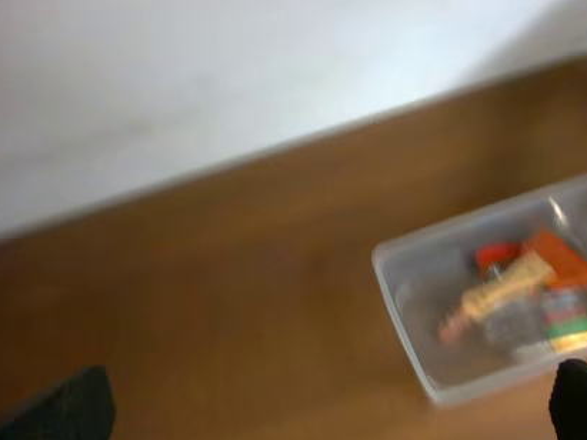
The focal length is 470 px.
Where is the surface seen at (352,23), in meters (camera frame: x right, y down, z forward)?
(0.083, -0.274, 0.643)

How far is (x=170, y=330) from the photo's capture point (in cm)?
65.5

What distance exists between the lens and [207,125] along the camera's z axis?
28.53 inches

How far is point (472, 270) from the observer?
0.615 metres

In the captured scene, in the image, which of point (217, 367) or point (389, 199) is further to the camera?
point (389, 199)

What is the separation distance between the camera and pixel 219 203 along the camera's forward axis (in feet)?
2.478

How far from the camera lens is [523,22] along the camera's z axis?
71.0 cm

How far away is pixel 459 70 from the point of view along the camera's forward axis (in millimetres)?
762

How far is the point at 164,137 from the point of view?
0.725 meters

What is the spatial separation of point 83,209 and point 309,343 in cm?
45.0

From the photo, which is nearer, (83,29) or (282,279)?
(83,29)

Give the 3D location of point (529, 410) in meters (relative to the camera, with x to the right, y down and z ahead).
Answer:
(0.274, 0.222, 0.513)

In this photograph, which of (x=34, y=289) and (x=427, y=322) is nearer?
(x=427, y=322)

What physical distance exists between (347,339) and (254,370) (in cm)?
12.6

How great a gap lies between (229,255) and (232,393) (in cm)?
20.0

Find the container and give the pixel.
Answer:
[409, 307]

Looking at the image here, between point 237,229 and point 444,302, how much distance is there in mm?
325

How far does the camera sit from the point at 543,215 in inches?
23.20
